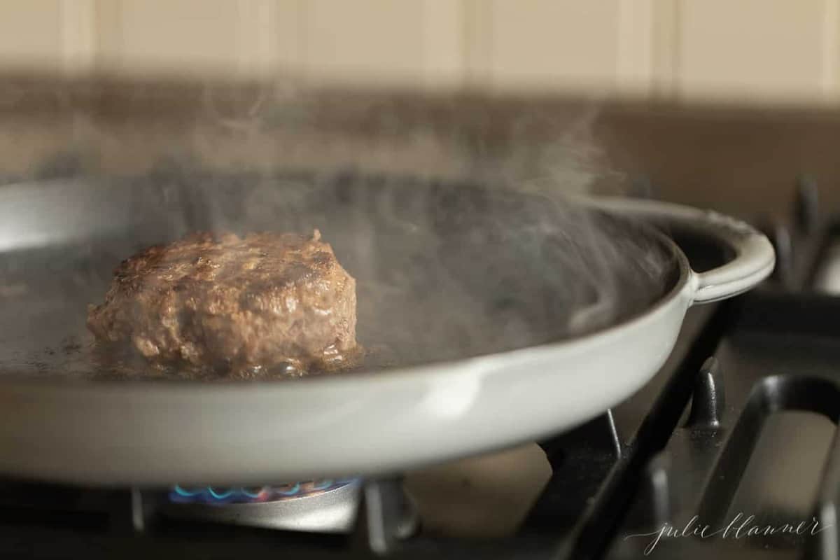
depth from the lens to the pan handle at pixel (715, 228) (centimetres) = 65.1
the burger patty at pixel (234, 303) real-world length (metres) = 0.101
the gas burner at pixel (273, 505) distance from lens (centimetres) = 54.0
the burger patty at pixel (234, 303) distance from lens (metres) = 0.594
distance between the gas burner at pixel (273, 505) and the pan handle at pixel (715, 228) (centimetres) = 22.6
